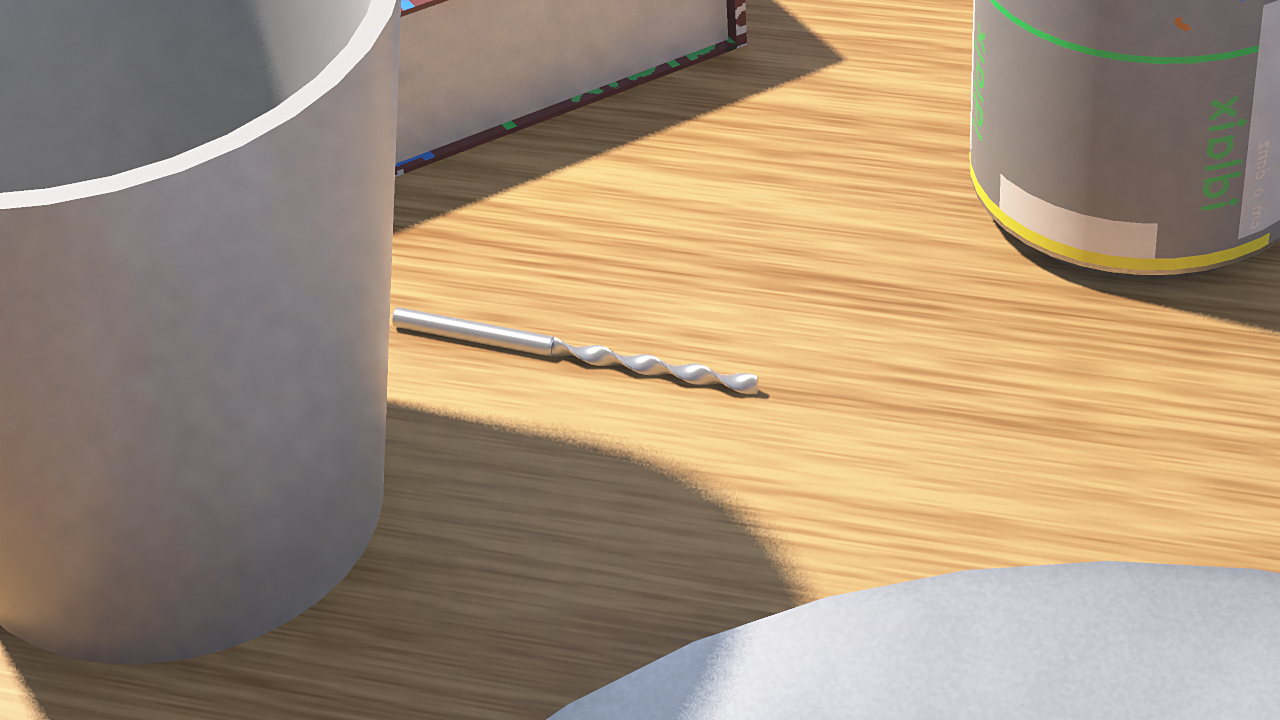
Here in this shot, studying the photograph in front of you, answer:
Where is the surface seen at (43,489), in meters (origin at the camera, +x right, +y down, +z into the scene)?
(-0.072, 0.016, 0.318)

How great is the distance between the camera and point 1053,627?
12.66 inches

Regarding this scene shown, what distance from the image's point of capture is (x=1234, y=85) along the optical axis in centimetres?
36.7

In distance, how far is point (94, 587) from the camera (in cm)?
33.3

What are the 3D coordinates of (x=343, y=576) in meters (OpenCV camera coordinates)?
(-0.040, 0.029, 0.355)

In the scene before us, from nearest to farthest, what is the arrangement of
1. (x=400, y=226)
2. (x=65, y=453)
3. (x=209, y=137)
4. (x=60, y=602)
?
(x=65, y=453) → (x=60, y=602) → (x=209, y=137) → (x=400, y=226)

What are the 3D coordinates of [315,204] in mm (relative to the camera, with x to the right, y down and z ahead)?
(-38, -18, 304)

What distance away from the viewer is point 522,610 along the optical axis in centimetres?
34.8

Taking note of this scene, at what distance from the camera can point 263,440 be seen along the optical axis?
322 millimetres

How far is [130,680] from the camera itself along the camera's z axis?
1.125ft

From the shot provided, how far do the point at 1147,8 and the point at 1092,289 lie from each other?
51 millimetres

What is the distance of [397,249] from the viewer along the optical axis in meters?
0.410

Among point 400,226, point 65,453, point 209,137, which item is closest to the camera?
point 65,453

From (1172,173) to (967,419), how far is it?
46 mm

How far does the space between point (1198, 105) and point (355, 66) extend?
131 millimetres

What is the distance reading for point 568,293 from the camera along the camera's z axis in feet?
1.310

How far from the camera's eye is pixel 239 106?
360 mm

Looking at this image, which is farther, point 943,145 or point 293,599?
point 943,145

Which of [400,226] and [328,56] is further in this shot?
[400,226]

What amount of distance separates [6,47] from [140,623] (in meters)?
0.081

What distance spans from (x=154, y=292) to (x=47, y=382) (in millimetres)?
18

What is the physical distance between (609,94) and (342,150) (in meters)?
0.139
